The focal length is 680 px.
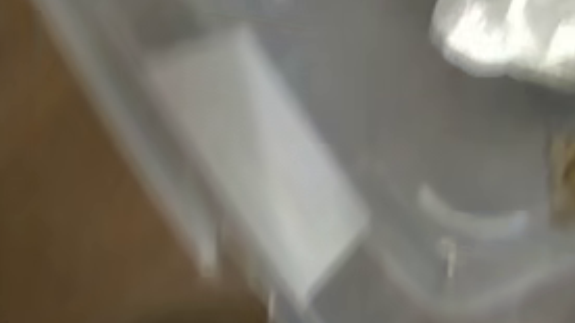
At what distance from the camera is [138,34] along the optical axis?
7.31 inches

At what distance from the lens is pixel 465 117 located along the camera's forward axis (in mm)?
247

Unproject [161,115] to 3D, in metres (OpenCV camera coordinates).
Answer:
(-0.034, -0.013, 0.182)

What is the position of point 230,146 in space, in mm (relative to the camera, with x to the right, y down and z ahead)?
(-16, -4, 196)

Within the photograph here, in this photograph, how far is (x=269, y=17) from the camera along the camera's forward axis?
25.7 cm

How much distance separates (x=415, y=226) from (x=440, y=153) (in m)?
0.030

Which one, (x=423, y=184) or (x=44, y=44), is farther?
(x=44, y=44)

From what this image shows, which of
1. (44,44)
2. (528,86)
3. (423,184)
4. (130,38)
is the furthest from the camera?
(44,44)

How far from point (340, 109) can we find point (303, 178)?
51 millimetres

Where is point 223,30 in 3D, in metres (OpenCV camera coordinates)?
(-0.022, -0.046, 0.232)

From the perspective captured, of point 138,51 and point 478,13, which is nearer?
point 138,51

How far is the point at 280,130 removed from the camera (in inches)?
8.84

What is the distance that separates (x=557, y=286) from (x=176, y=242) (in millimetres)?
166

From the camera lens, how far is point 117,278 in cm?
33.8

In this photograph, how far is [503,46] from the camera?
20.8cm

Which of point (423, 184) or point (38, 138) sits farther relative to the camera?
point (38, 138)

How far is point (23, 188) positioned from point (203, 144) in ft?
0.633

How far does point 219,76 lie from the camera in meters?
0.212

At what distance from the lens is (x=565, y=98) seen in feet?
0.753

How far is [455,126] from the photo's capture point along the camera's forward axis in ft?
0.818

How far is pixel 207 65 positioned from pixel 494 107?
106 millimetres

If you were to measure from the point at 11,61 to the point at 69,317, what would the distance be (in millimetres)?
134

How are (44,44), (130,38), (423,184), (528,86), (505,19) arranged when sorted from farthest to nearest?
(44,44)
(423,184)
(528,86)
(505,19)
(130,38)
